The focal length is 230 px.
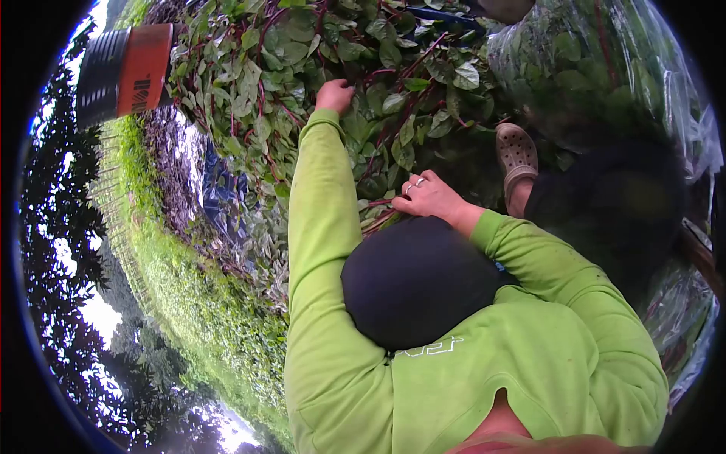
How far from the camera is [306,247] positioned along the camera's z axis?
26.9cm

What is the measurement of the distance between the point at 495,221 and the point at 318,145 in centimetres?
29.5

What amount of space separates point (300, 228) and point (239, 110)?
1.204 feet

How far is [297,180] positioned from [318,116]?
0.13 meters

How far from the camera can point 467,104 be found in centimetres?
48.4

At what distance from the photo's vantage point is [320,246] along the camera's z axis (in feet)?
0.89

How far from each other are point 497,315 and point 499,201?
0.43m

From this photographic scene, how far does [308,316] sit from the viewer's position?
218 millimetres

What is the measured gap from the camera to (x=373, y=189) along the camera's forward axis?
22.29 inches

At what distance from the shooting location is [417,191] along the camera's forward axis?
1.363ft

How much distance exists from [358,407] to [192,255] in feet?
13.42

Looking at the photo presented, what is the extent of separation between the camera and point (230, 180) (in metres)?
1.02

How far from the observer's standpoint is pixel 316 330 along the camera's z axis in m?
0.20

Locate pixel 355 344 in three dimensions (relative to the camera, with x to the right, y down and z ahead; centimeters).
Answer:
(-2.0, 11.7, 20.4)

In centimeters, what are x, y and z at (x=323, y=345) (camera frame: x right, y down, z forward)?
(-5.0, 11.5, 19.6)

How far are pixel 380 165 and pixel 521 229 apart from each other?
0.35m

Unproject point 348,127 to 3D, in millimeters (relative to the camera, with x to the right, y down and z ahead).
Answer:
(-62, -213, 477)

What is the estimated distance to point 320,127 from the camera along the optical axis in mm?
341
